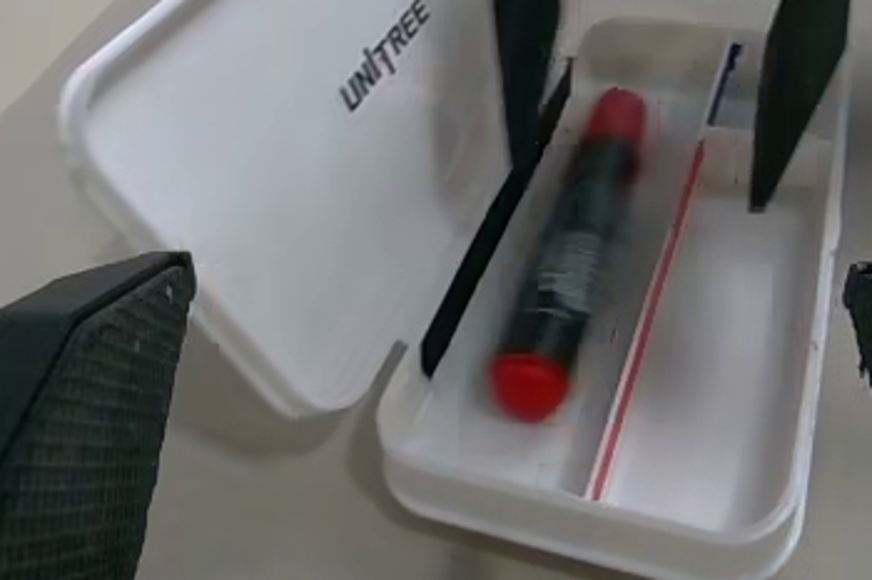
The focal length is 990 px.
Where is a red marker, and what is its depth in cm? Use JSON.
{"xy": [534, 367], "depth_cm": 22.1}
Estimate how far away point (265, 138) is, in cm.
21.3
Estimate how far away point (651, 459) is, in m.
0.211
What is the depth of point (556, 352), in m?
0.224
